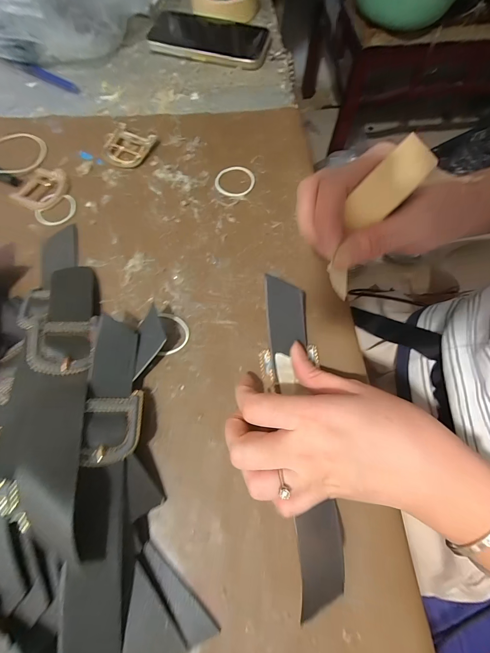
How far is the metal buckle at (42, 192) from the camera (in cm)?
30.2
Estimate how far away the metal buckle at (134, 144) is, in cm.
32.0
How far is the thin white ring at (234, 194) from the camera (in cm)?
30.7
